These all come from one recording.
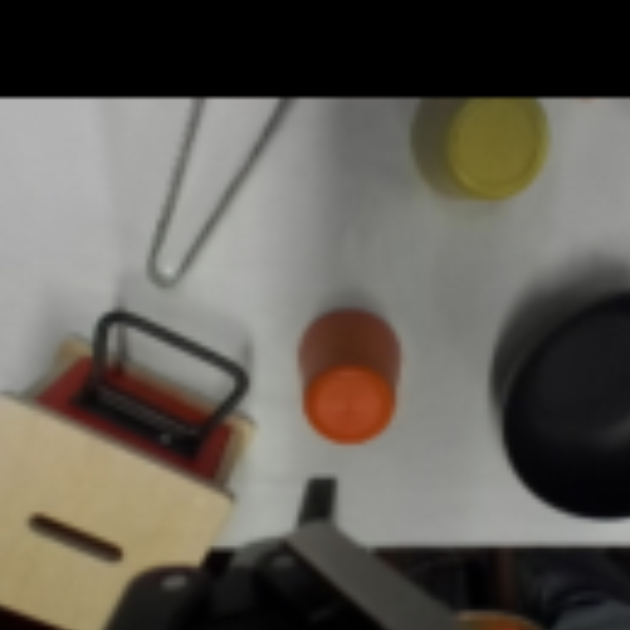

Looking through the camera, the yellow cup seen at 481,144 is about 325 mm away.
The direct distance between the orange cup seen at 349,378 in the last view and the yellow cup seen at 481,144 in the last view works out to 154 mm.
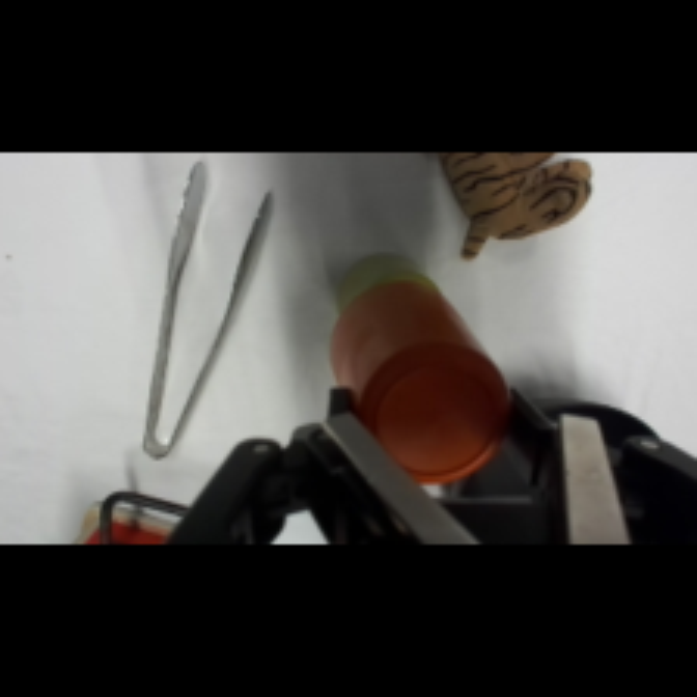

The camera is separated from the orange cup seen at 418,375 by 127 mm.
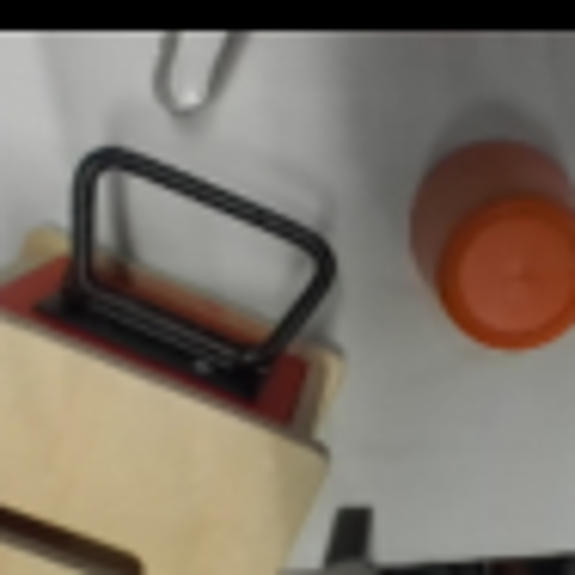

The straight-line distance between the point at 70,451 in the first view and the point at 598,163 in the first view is 389 mm.
